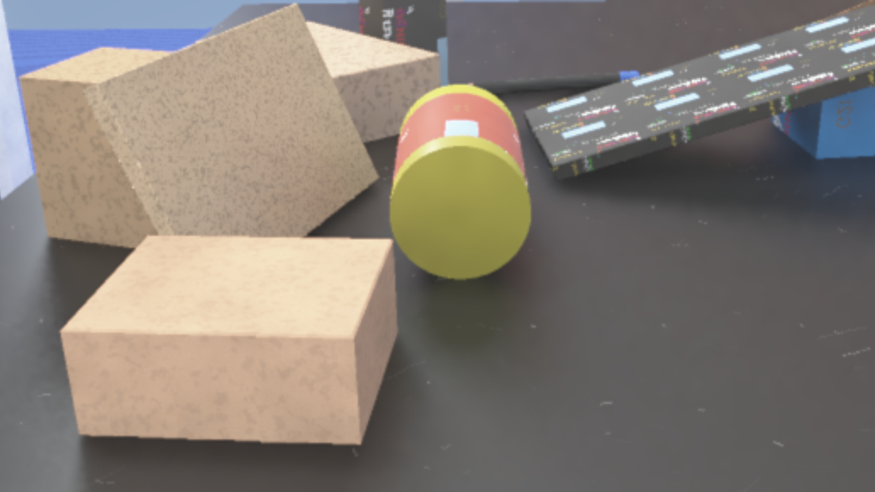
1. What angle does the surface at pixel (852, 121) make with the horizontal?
90°
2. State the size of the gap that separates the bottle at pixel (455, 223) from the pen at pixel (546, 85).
0.153 metres
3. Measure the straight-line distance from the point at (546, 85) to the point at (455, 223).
0.307 metres
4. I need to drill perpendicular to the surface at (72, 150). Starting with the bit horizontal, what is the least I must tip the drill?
0°
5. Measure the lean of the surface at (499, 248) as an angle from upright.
0°
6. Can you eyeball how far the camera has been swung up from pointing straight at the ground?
68°
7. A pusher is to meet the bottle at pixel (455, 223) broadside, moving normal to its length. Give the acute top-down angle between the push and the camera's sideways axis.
1°
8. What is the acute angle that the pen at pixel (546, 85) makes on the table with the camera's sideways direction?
10°
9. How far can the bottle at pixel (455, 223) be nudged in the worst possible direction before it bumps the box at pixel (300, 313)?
0.050 metres
